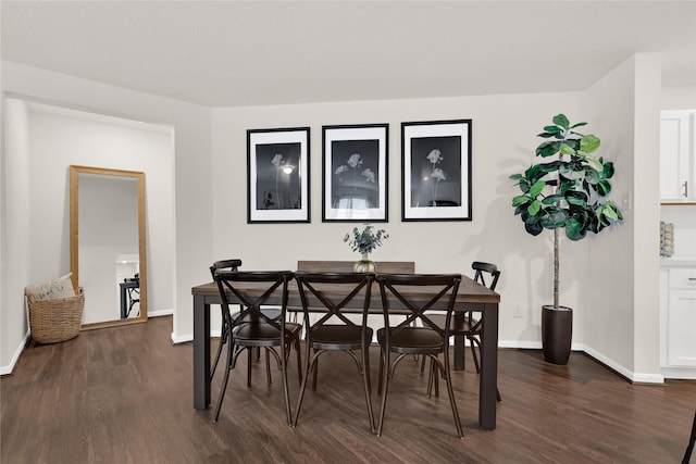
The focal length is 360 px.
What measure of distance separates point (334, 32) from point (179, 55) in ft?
4.21

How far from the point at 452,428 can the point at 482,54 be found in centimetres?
270

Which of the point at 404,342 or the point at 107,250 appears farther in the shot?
the point at 107,250

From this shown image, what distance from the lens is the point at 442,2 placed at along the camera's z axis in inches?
87.0

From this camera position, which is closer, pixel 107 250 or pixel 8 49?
pixel 8 49

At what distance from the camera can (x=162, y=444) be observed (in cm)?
198

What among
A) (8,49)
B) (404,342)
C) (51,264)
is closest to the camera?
(404,342)

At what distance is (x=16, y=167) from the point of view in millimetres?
3408

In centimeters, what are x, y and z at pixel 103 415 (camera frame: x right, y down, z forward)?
(-155, 117, 230)

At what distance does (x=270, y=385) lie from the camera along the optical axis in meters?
2.76

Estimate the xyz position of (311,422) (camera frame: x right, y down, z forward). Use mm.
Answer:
(-223, 1166, 2217)

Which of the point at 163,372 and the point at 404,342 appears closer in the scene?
the point at 404,342

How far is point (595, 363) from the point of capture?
3.24m

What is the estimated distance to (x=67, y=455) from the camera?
1895mm

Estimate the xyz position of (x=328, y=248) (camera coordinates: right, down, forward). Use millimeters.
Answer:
(-209, 179, 3967)

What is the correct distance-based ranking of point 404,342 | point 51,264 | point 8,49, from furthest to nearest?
point 51,264 > point 8,49 > point 404,342

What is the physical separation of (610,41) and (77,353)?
5286 millimetres

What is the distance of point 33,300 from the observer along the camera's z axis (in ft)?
12.1

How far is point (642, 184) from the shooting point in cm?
285

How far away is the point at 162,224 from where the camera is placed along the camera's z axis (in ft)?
16.2

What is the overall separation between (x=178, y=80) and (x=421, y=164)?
2466mm

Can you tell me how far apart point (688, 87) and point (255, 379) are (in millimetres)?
4821

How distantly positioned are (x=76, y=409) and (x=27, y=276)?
2351 millimetres
